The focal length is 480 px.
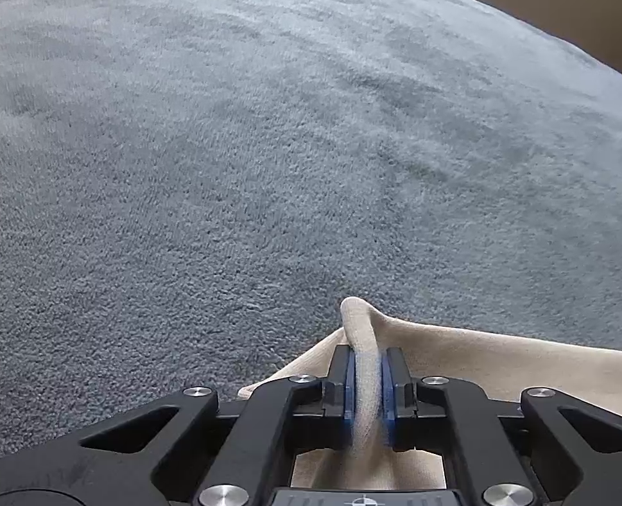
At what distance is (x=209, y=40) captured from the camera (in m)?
0.321

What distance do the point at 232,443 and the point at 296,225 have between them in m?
0.152

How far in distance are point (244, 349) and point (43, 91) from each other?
19.3 centimetres

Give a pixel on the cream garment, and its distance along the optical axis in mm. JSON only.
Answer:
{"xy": [588, 374], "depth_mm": 177}

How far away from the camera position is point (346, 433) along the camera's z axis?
3.97 inches

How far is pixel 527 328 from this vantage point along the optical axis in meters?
0.221

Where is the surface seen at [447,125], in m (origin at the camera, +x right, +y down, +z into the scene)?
(0.099, -0.094, 0.337)

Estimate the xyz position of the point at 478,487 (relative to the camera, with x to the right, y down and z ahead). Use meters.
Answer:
(0.023, 0.034, 0.061)

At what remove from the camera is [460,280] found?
0.230 meters

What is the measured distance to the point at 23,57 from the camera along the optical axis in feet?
0.832

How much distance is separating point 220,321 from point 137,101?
148 millimetres

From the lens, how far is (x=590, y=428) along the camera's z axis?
3.01 inches

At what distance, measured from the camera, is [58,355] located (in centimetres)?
14.8

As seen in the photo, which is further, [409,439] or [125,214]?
[125,214]

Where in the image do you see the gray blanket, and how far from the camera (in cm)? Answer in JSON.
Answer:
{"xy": [300, 112], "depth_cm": 28.8}

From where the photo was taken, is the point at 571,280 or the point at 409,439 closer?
the point at 409,439

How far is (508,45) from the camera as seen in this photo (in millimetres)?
541

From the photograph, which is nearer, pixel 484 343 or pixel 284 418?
pixel 284 418

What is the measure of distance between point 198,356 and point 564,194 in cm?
29.2
